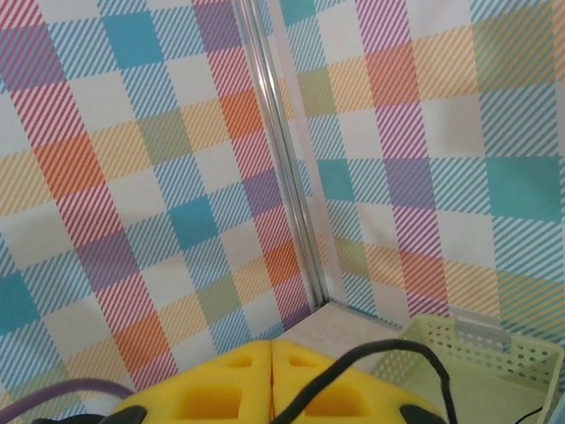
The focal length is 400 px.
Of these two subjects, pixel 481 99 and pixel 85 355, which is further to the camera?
pixel 85 355

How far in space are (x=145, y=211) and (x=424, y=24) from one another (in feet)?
1.78

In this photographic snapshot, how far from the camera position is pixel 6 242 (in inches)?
23.48

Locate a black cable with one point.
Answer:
(391, 345)

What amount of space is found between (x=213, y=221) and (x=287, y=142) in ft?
0.78

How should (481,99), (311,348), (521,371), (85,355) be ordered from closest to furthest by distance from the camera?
(481,99) → (521,371) → (85,355) → (311,348)

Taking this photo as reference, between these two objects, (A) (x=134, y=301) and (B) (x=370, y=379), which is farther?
(A) (x=134, y=301)

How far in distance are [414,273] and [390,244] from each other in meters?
0.07

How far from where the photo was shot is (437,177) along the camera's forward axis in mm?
631

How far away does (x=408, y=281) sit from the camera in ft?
2.49

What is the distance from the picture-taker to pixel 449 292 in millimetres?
695

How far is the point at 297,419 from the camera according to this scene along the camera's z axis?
6.1 cm

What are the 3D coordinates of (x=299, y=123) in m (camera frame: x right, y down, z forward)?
(0.035, -0.183, 0.834)

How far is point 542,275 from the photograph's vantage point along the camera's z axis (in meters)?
0.56

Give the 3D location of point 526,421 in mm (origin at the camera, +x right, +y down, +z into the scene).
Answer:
(326, 279, 544)

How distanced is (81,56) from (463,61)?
0.58 metres

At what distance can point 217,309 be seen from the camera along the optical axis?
83.5 cm

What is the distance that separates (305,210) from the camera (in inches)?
36.18
